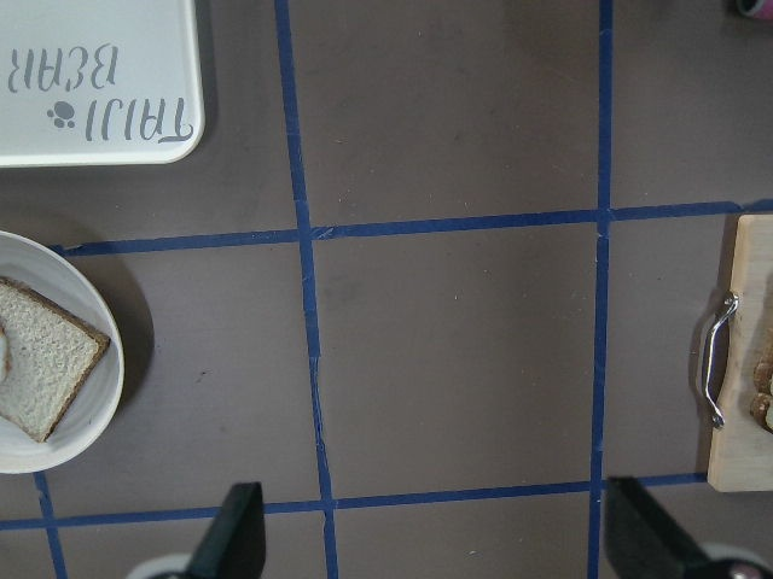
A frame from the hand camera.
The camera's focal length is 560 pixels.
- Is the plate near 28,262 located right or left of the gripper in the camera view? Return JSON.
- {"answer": "left"}
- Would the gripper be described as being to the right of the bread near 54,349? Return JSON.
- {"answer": true}
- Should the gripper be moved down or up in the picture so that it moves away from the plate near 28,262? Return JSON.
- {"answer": "down"}
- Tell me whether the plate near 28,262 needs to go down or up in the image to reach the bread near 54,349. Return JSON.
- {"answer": "down"}
